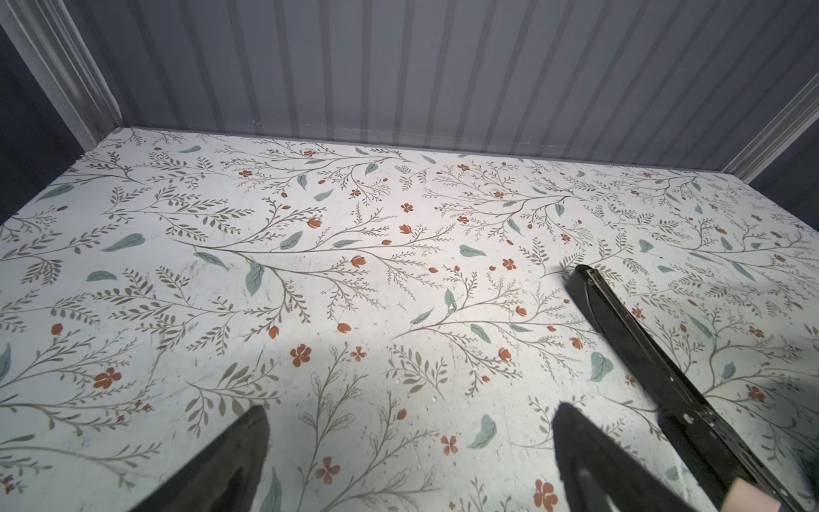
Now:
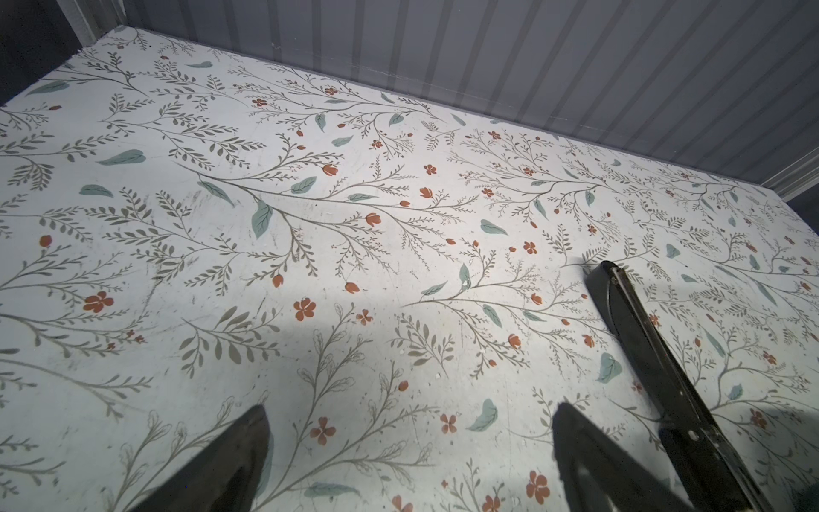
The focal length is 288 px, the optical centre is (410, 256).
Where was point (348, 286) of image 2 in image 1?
[340, 326]
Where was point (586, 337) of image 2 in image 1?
[574, 340]
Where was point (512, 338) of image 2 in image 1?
[502, 352]
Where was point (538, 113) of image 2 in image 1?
[501, 141]
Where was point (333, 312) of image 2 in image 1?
[328, 353]
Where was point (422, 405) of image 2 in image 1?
[421, 430]
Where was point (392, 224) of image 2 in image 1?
[376, 263]
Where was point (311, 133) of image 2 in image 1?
[294, 193]
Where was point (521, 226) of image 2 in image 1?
[497, 246]
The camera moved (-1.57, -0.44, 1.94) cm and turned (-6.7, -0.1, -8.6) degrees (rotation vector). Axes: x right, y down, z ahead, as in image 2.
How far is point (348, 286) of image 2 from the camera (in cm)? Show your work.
Match in image 1: (340, 326)
Lens distortion: small
Without the rotation = (340, 326) rotated by (6.7, 0.1, 8.6) degrees = (335, 280)
Disparity in x = 335 - 348 = -13 px
Pixels from centre = 335 - 410 = -75 px
Depth = (focal length * move right - pixels from centre * move ahead) / disparity = (288 * (-1.57) - (-75) * 1.94) / (-13) = (-452.16 - (-145.5)) / (-13) = -306.66 / (-13) = 23.6 cm
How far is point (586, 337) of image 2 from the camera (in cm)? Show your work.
Match in image 1: (574, 340)
Lens distortion: small
Without the rotation = (574, 340) rotated by (6.7, 0.1, 8.6) degrees = (558, 327)
Disparity in x = 558 - 586 = -28 px
Pixels from centre = 558 - 410 = 148 px
Depth = (focal length * move right - pixels from centre * move ahead) / disparity = (288 * (-1.57) - 148 * 1.94) / (-28) = (-452.16 - 287.12) / (-28) = -739.28 / (-28) = 26.4 cm
